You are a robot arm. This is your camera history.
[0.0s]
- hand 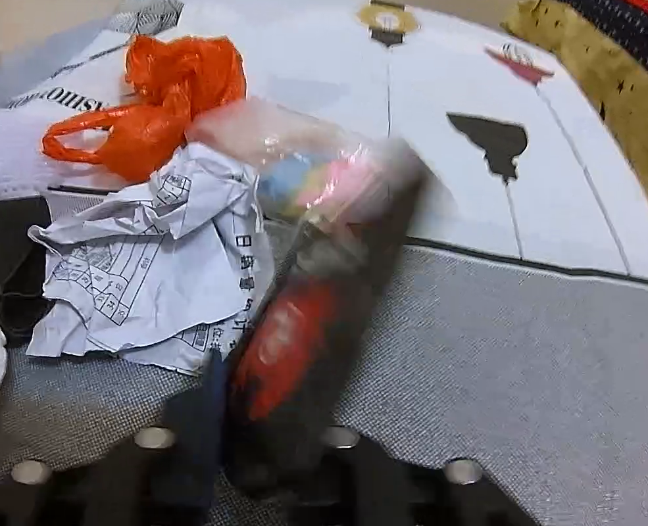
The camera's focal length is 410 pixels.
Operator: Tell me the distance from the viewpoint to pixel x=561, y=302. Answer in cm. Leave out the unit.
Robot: 15.4
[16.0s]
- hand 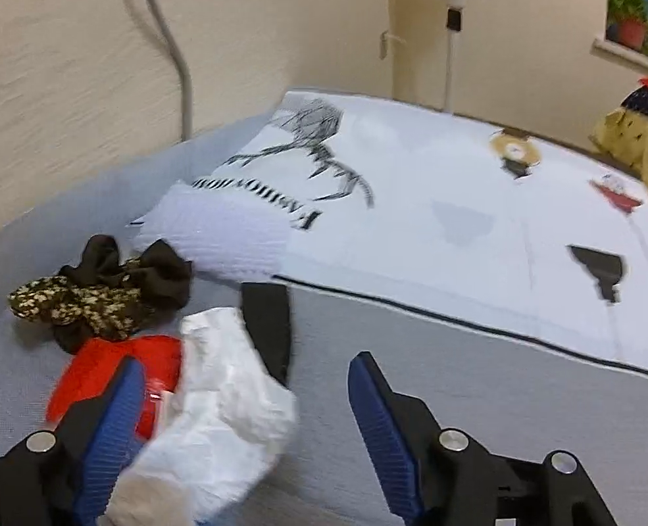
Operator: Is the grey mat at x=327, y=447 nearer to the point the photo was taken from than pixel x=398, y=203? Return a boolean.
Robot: True
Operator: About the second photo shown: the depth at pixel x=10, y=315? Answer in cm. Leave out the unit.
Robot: 17.5
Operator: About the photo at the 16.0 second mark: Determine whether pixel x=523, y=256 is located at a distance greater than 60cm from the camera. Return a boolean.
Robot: False
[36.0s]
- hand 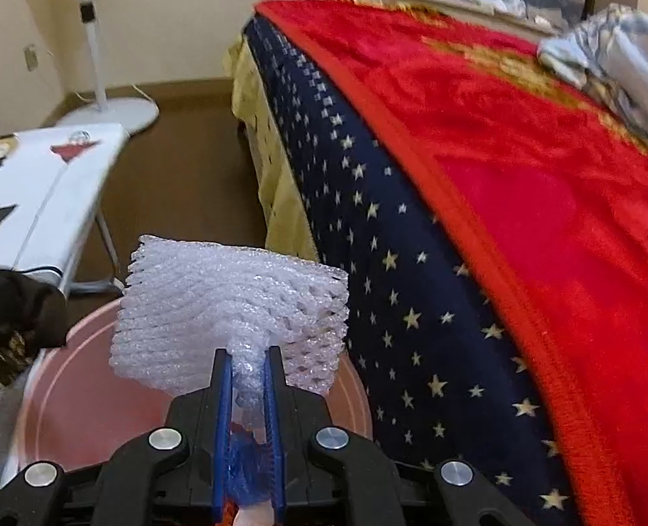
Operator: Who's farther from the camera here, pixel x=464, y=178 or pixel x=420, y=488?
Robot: pixel x=464, y=178
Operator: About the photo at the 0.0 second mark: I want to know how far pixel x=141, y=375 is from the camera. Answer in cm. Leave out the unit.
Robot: 11.9
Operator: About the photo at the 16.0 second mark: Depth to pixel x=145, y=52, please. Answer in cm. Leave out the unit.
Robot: 24.4
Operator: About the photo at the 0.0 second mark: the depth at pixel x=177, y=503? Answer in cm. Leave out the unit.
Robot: 6.0
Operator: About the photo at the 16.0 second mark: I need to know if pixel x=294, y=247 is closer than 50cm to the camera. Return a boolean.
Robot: True
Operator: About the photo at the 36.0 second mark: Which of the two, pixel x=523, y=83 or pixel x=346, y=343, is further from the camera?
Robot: pixel x=523, y=83
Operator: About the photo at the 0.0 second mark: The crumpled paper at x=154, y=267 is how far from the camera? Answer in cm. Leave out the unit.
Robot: 12.9
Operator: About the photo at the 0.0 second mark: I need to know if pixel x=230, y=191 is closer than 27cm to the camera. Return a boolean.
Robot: True
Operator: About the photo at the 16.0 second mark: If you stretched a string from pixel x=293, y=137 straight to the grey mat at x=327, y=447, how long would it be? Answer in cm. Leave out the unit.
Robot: 34.4
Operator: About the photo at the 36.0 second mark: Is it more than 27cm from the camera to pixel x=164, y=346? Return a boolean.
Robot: False
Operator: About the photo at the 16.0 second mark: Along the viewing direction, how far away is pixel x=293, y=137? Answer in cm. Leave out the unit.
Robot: 42.6
